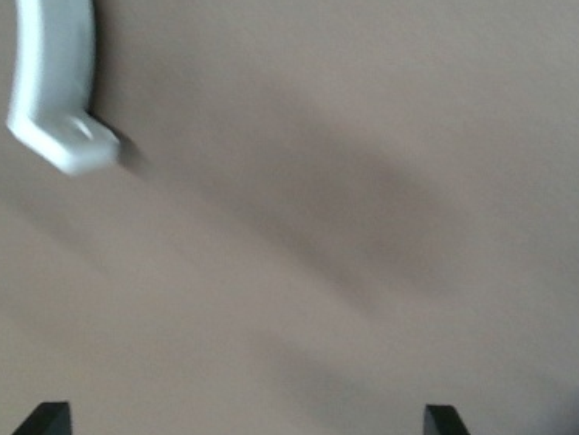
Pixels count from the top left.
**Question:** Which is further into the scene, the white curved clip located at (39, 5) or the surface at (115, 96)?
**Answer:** The surface at (115, 96).

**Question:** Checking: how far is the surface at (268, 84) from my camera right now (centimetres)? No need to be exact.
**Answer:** Approximately 18cm.

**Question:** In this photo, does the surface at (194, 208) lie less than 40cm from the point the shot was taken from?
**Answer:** Yep.

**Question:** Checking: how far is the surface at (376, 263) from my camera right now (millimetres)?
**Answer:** Approximately 196mm.

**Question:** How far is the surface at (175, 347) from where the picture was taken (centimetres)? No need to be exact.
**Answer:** Approximately 23cm.

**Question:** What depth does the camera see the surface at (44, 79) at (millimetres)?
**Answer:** Approximately 184mm.

